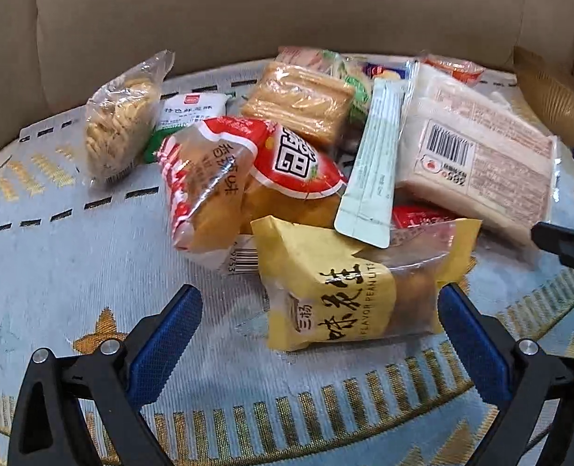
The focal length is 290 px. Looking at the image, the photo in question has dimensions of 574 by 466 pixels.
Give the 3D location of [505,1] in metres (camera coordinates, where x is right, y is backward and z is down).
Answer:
(0.346, -0.247, -0.373)

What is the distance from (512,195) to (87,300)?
1.017ft

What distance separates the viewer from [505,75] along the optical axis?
1.122 ft

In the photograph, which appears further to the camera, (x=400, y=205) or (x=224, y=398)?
(x=400, y=205)

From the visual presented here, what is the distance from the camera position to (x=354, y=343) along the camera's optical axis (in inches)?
5.83

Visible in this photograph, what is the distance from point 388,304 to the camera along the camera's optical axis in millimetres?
121

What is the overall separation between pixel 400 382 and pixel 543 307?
132mm

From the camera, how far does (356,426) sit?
12.1cm

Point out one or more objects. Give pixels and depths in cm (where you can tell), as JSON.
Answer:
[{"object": "red bread pack", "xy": [225, 172]}, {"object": "noodle bag", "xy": [122, 126], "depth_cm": 17.4}, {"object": "yellow peanut pack", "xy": [331, 280], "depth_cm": 11.3}, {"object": "pale green sachet", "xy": [374, 158]}, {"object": "light blue patterned cloth", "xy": [60, 261]}]

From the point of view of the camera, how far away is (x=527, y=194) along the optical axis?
0.526 feet

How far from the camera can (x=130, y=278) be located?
170 mm

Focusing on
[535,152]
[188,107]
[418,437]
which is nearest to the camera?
[418,437]

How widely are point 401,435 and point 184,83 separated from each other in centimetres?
36.4

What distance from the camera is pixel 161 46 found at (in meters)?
0.257

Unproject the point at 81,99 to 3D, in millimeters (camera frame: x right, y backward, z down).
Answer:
(-271, -272, -160)

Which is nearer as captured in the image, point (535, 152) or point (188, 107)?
point (535, 152)

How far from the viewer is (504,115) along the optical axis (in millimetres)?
172

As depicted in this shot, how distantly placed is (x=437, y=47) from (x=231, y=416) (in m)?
0.486
